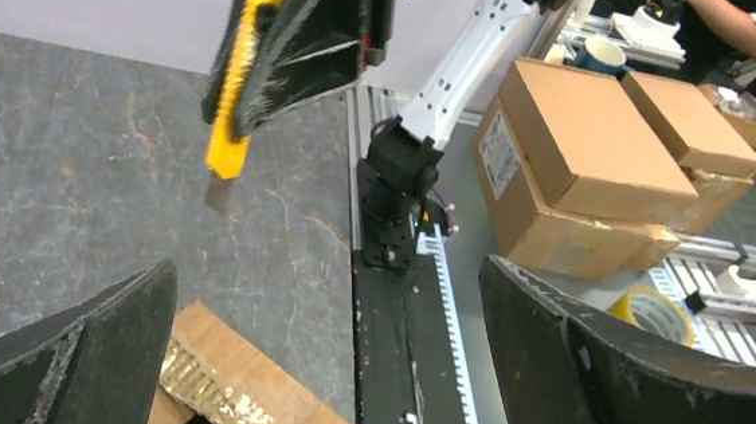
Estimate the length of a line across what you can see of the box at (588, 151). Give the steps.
True size ≈ 29.3 cm
Opposite edges: (521, 58), (639, 221)
Size in pixels = sqrt((639 - 521)^2 + (221 - 58)^2) = 201 px
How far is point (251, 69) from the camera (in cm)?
23.9
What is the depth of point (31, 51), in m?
0.804
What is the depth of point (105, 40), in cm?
86.0
